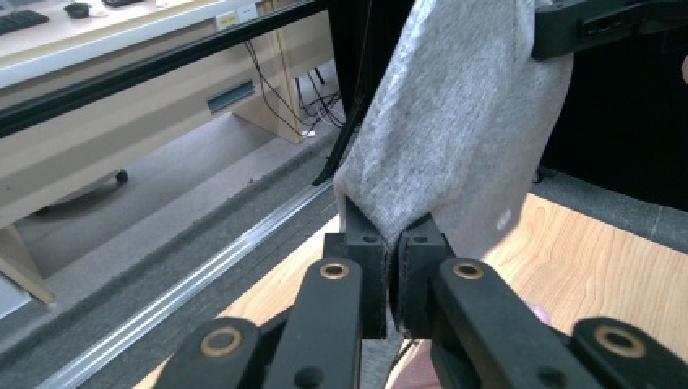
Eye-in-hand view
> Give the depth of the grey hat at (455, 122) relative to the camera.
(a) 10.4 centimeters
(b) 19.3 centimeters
(a)
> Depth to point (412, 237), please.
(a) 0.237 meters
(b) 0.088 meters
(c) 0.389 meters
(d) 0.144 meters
(b)
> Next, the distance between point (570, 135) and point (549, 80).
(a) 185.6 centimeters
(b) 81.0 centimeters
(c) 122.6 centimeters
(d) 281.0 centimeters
(c)
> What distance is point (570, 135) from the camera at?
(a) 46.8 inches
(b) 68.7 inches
(a)
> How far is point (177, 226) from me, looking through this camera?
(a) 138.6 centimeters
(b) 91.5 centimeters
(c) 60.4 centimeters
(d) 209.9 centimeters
(a)
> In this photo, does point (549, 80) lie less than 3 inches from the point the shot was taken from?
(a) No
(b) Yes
(a)
